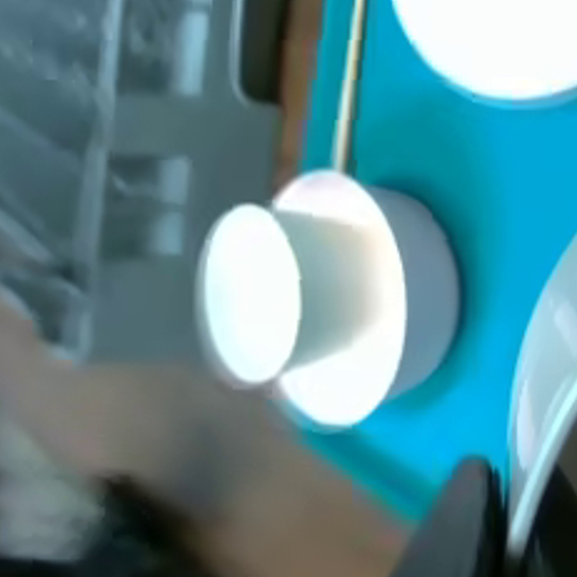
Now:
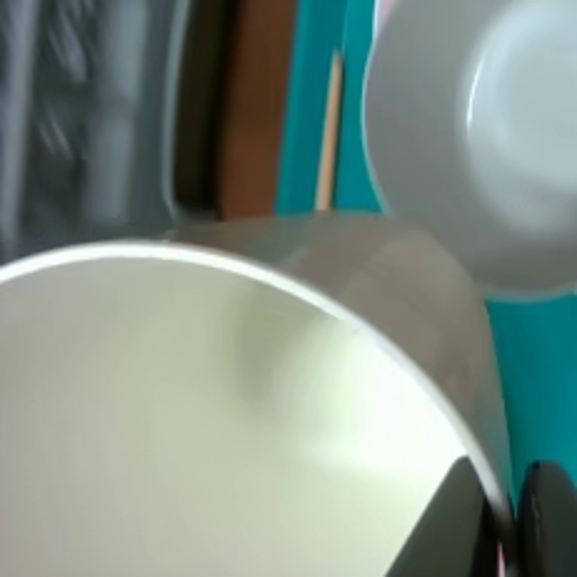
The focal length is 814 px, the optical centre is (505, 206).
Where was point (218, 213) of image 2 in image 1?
[277, 105]
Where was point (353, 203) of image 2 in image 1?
[372, 87]
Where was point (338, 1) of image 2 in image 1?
out of view
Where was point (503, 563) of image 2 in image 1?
on the gripper
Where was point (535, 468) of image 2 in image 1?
on the gripper
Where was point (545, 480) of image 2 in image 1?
on the gripper
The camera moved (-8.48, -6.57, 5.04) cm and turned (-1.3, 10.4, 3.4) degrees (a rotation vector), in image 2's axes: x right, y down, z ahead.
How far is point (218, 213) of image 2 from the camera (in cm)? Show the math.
In image 1: (277, 105)
Lens distortion: small
With the camera's turn undone = (277, 105) rotated by (1.3, -10.4, -3.4) degrees = (99, 97)
Disparity in x = 99 - 218 = -119 px
Pixels from centre = 99 - 505 = -406 px
Depth = (focal length * move right - pixels from centre * move ahead) / disparity = (814 * (-8.48) - (-406) * 5.04) / (-119) = (-6902.72 - (-2046.24)) / (-119) = -4856.48 / (-119) = 40.8 cm
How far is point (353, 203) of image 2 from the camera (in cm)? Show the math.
In image 1: (372, 87)
Lens distortion: small
With the camera's turn undone = (372, 87) rotated by (1.3, -10.4, -3.4) degrees = (205, 75)
Disparity in x = 205 - 353 = -148 px
Pixels from centre = 205 - 505 = -300 px
Depth = (focal length * move right - pixels from centre * move ahead) / disparity = (814 * (-8.48) - (-300) * 5.04) / (-148) = (-6902.72 - (-1512)) / (-148) = -5390.72 / (-148) = 36.4 cm
